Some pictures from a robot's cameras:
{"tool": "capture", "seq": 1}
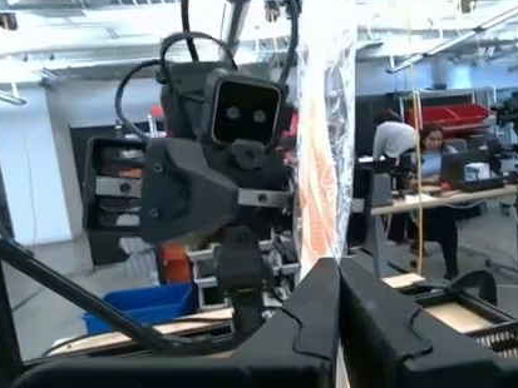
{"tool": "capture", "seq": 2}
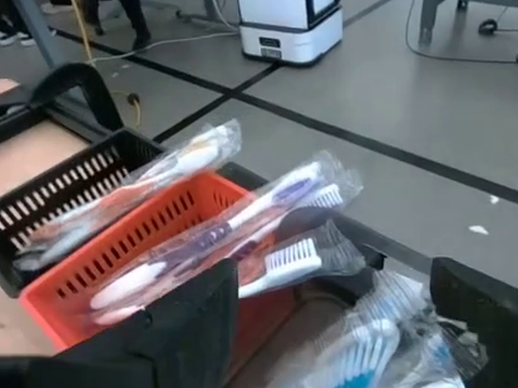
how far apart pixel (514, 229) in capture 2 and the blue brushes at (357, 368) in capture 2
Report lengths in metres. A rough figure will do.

~1.4 meters

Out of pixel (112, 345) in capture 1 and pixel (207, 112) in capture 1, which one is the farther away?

Pixel (112, 345) in capture 1, I'd say.

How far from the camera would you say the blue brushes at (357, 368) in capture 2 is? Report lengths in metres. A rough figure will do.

Looks like 0.2 meters.

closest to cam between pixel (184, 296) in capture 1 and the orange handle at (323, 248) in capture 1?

The nearer one is the orange handle at (323, 248) in capture 1.

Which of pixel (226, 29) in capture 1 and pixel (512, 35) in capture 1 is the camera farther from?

Pixel (512, 35) in capture 1 is deeper.

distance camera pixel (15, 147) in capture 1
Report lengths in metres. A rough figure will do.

Somewhere near 5.0 meters.

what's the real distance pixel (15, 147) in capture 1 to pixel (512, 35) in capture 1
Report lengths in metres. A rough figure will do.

I get 6.0 meters.

